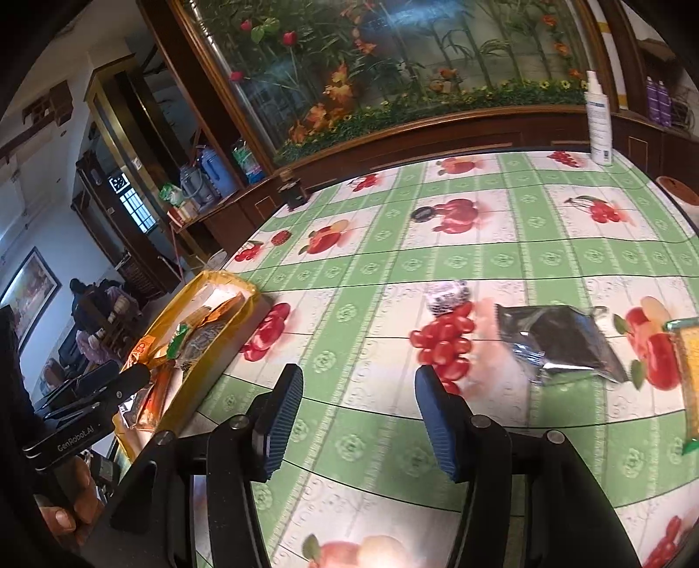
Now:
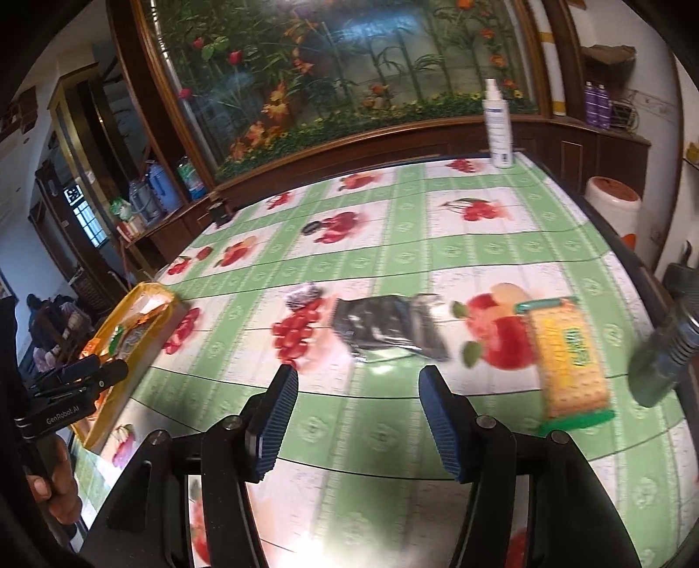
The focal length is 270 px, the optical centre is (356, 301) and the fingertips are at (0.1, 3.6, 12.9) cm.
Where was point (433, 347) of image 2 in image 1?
[616, 368]
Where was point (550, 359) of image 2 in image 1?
[696, 380]
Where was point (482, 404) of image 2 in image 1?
[648, 427]
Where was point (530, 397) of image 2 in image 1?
[678, 417]
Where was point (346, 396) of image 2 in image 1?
[527, 427]
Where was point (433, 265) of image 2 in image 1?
[583, 271]
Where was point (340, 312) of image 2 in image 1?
[505, 322]
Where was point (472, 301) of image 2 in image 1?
[628, 315]
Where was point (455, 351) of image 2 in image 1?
[628, 371]
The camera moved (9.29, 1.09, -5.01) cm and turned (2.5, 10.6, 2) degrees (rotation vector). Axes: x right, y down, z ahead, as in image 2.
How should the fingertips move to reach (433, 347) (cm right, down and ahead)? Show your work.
Match in image 1: (616, 368)
Lens distortion: too large to triangulate
Estimated depth ≈ 18.4 cm
Right of the camera ≈ 5.4 cm
Down from the camera ≈ 3.2 cm
From the fingertips = (right, down, depth) - fingertips = (5.4, 3.2, 18.4) - (0.1, 3.6, 12.9) = (5.3, -0.4, 5.5) cm
If I closed now, would that point be between the fingertips? no
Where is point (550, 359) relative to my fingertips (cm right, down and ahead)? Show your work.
Match in image 1: (696, 380)
Lens distortion: too large to triangulate
Estimated depth ≈ 14.2 cm
Right of the camera ≈ 12.9 cm
Down from the camera ≈ 3.9 cm
From the fingertips = (right, down, depth) - fingertips = (12.9, 3.9, 14.2) - (0.1, 3.6, 12.9) = (12.8, 0.3, 1.3) cm
If I closed now, would that point be between the fingertips? no
